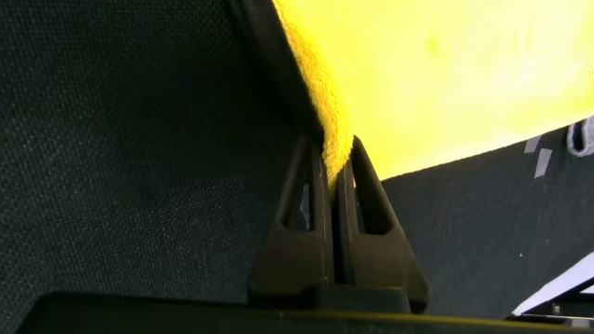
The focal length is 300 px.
Operator: Give me the depth of point column 289, row 107. Give it in m.
Robot: about 0.129 m
Operator: How far back from the lens is point column 294, row 313 in m?
Robot: about 0.053 m
Operator: Does point column 552, row 292 sit beyond the 0.23 m mark from the camera? (Y/N)
Robot: Y
Operator: At what distance from the camera does point column 165, row 305 appear in m?
Robot: about 0.054 m
Operator: Find the depth of point column 349, row 236. Give it in m.
Robot: about 0.087 m
Operator: Find the distance between point column 115, row 66 and the camera. Give it in m.
Robot: about 0.095 m
Operator: For this image, determine the depth of point column 18, row 262. Give it in m.
Robot: about 0.096 m
